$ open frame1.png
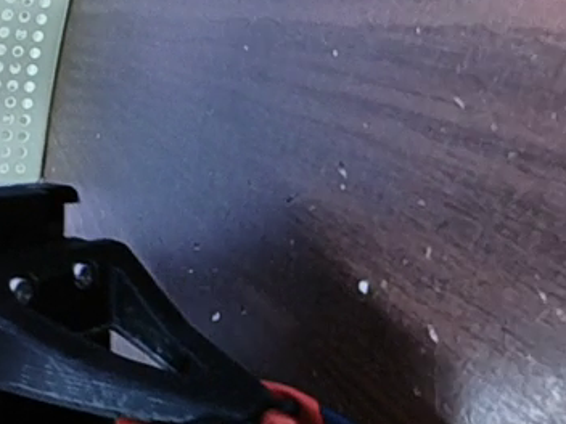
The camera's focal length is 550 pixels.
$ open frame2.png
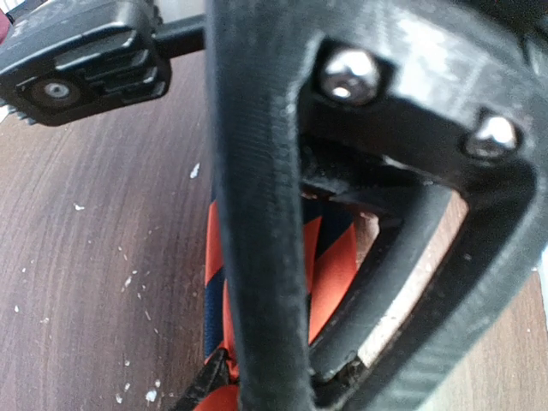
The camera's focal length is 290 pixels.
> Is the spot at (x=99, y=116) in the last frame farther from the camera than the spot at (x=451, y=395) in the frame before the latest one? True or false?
true
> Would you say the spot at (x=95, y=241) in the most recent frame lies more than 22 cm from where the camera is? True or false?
false
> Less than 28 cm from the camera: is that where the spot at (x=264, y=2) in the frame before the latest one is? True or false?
true
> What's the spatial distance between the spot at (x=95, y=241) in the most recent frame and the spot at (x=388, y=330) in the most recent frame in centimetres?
about 13.8 cm
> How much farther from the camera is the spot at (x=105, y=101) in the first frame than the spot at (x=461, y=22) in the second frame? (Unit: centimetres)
27.8 cm
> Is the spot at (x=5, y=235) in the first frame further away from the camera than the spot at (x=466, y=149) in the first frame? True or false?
true
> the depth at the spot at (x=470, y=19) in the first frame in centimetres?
about 9.8 cm
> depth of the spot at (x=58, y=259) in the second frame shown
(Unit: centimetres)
about 11.5 cm
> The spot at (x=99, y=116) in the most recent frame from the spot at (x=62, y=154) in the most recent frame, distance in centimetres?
about 3.7 cm
